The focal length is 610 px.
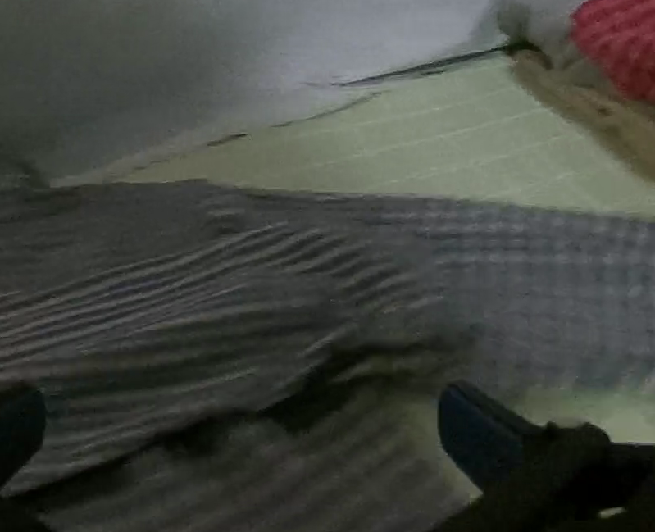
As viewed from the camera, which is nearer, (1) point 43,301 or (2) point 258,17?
(1) point 43,301

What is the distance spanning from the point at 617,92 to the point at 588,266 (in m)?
0.17

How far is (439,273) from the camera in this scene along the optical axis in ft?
1.04

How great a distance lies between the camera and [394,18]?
54.5 cm

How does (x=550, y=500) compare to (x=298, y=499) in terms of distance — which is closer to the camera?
(x=550, y=500)

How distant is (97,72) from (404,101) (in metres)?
0.28

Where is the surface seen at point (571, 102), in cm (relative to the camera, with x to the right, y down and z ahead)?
(20.6, -13.1, 47.1)

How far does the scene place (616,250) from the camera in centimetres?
31.6

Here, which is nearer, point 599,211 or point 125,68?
point 599,211

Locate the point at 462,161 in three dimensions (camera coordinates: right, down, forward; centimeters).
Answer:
(10.2, -7.6, 44.8)

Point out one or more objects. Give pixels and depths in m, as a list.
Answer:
- mat (439, 136): 0.484 m
- shirt (103, 308): 0.334 m

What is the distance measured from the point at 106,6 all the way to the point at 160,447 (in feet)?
1.25

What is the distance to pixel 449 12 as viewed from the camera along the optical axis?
548mm

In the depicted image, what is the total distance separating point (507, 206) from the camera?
367 millimetres

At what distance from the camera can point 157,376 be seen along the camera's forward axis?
274 mm

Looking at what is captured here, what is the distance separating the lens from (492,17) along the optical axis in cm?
55.3

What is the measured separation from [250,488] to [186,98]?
406mm

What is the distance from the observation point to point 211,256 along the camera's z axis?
0.34 metres
